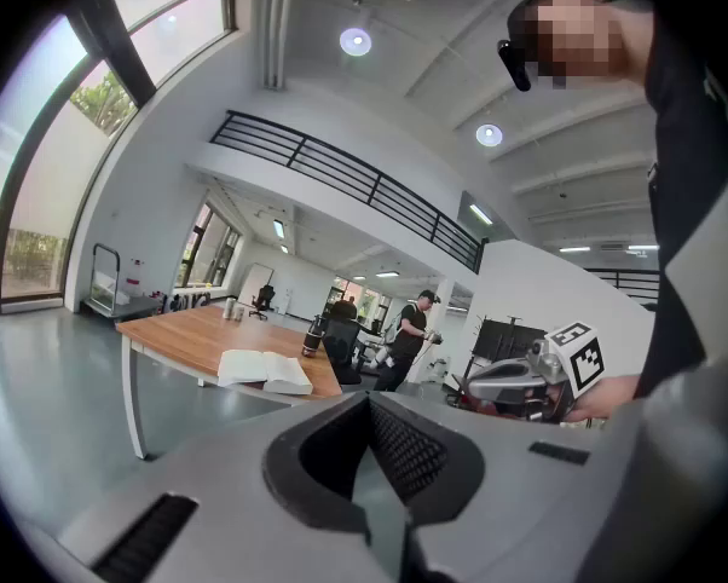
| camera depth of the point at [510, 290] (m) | 3.06 |
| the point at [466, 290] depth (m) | 3.99 |
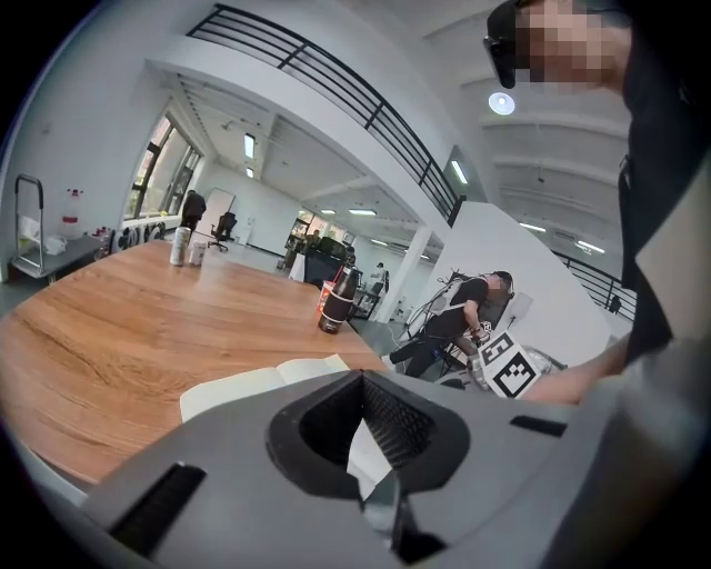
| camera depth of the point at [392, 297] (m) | 3.57 |
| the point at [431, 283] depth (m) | 3.82 |
